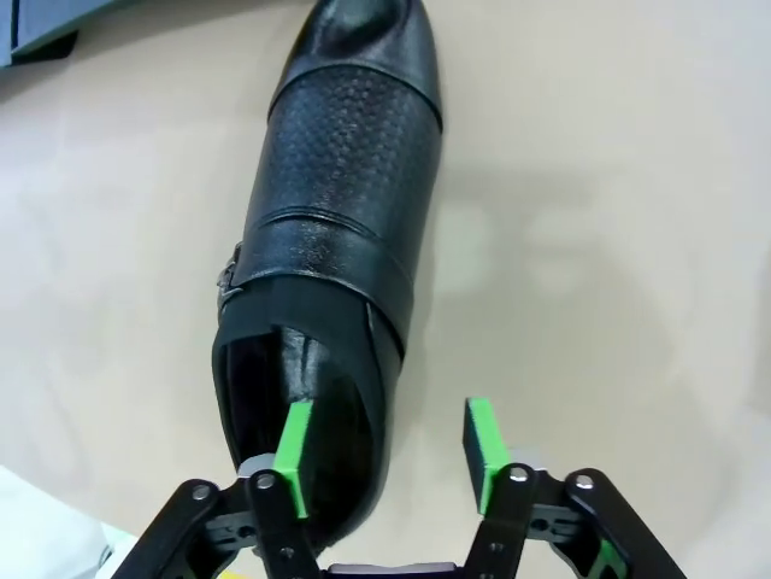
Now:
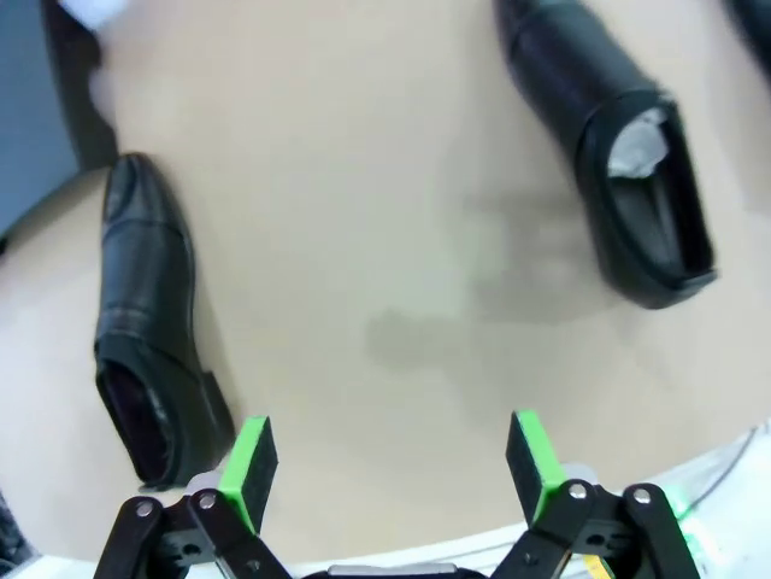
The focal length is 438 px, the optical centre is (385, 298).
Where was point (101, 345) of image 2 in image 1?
[269, 292]
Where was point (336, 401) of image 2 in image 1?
[559, 452]
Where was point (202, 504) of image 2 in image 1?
on the gripper
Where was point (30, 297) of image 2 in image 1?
[84, 132]
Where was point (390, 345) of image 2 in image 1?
[657, 405]
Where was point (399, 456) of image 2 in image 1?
hidden
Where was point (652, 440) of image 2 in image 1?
out of view
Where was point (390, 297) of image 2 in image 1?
[685, 348]
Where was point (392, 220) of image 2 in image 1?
[724, 256]
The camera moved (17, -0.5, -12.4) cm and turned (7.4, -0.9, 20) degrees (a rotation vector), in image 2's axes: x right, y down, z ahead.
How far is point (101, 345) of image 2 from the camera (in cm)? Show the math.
Match in image 1: (269, 292)
Lens distortion: too large to triangulate
Depth by eye ≈ 26.3 cm
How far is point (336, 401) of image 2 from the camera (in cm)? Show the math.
Match in image 1: (559, 452)
Lens distortion: too large to triangulate
Depth by eye ≈ 33.8 cm
